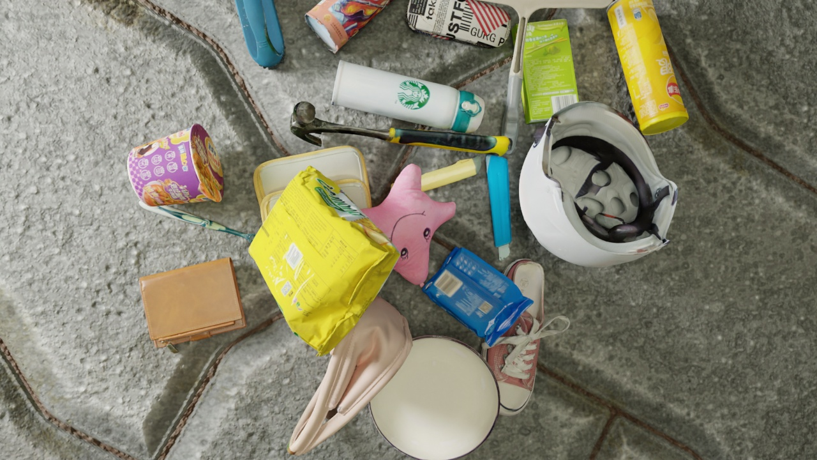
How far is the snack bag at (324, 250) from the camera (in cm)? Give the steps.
Edges: (269, 211), (367, 309)
Actual size across the view ≈ 17.4 cm
Apparent size = √((367 − 269)² + (309 − 211)²) = 139 px
Focal length ≈ 590 px
Depth = focal length × actual size ÷ apparent size = 590 × 17.4 ÷ 139 = 73.9 cm
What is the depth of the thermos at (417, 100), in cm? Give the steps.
Edges: (334, 82), (483, 117)
Actual size across the view ≈ 22.8 cm
Apparent size = √((483 − 334)² + (117 − 82)²) = 153 px
Depth = focal length × actual size ÷ apparent size = 590 × 22.8 ÷ 153 = 87.9 cm
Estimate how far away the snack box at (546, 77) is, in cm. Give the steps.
Edges: (531, 22), (546, 121)
Actual size across the view ≈ 15.9 cm
Apparent size = √((546 − 531)² + (121 − 22)²) = 100 px
Depth = focal length × actual size ÷ apparent size = 590 × 15.9 ÷ 100 = 93.8 cm
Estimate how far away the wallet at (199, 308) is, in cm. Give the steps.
Edges: (145, 314), (239, 292)
Actual size across the view ≈ 13.9 cm
Apparent size = √((239 − 145)² + (314 − 292)²) = 97 px
Depth = focal length × actual size ÷ apparent size = 590 × 13.9 ÷ 97 = 84.5 cm
